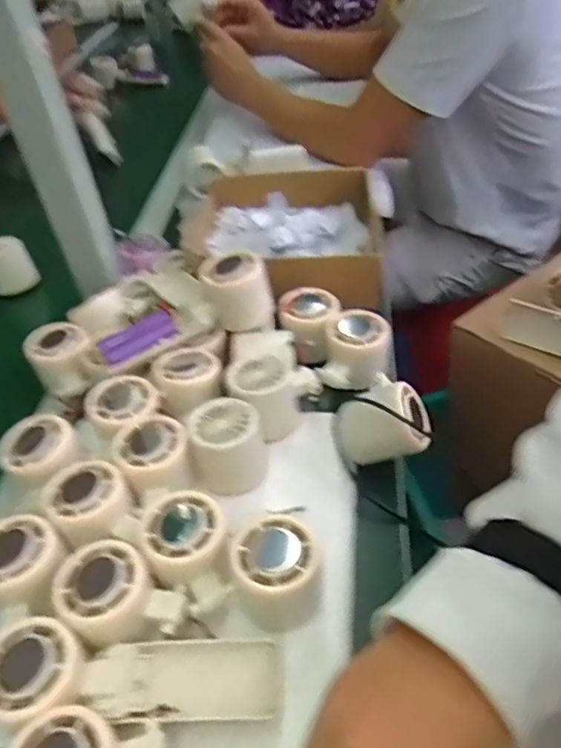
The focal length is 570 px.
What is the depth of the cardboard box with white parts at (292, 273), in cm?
67.4
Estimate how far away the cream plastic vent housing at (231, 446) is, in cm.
45.0
